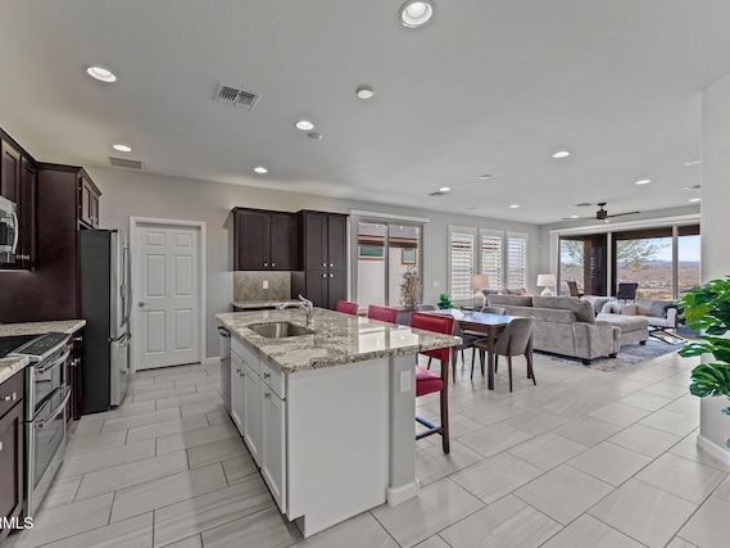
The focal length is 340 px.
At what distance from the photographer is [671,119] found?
3.21 m

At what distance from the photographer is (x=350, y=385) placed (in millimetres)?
1829

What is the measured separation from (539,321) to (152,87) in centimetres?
566

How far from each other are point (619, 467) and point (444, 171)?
11.9 ft

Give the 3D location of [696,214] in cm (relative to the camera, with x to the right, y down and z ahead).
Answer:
(647, -116, 694)

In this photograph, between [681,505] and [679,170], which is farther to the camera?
[679,170]

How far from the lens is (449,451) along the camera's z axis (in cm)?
258

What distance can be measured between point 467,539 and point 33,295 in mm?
3748

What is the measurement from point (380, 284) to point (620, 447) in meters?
4.67

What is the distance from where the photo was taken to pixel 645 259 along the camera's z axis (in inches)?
322

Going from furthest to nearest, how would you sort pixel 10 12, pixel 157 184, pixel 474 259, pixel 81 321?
pixel 474 259
pixel 157 184
pixel 81 321
pixel 10 12

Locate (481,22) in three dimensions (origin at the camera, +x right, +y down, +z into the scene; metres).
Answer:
(0.64, -1.39, 1.90)

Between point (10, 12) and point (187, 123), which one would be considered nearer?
point (10, 12)

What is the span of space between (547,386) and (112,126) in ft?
17.4

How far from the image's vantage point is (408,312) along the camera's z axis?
5.77 meters

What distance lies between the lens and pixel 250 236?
5011 millimetres

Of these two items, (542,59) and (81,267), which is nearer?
(542,59)

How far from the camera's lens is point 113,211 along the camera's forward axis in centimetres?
433

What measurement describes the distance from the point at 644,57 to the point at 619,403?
3109 millimetres

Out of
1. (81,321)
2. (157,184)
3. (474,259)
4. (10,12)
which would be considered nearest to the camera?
(10,12)

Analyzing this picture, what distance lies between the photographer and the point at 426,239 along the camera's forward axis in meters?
7.46

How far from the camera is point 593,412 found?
3320 mm

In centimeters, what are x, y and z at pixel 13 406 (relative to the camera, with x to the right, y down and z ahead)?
(-171, 64, 158)
